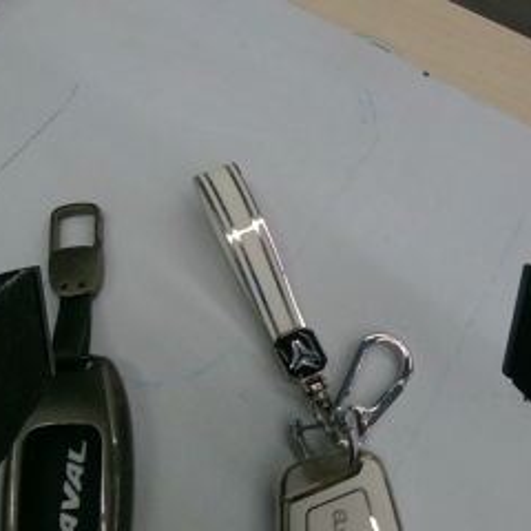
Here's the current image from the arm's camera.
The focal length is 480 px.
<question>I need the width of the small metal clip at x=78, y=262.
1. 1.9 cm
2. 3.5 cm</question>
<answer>1. 1.9 cm</answer>
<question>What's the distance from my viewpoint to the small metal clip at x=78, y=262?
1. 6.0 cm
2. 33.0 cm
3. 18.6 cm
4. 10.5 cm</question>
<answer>3. 18.6 cm</answer>
